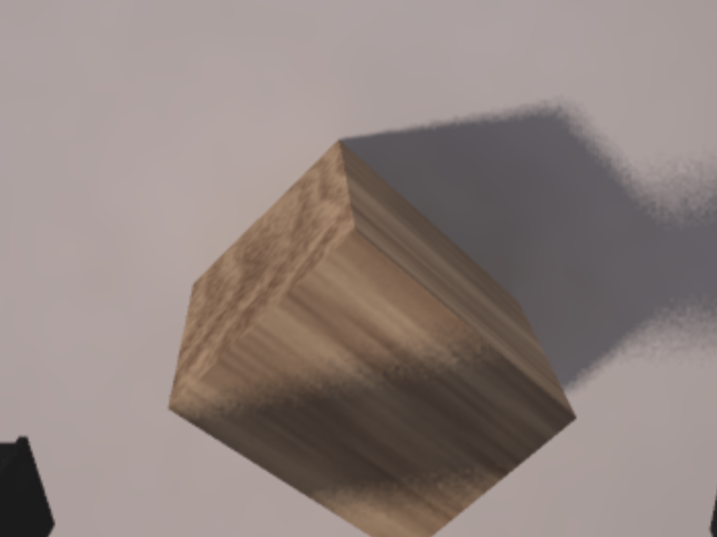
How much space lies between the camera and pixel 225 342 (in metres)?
0.103

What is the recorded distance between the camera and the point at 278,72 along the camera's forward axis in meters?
0.116

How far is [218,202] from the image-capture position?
0.125 m

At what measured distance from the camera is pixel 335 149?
4.72 inches

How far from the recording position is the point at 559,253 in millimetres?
135

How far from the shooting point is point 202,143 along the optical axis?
121 millimetres

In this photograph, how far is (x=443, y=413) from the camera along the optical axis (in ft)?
0.354

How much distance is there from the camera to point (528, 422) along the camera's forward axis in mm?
110
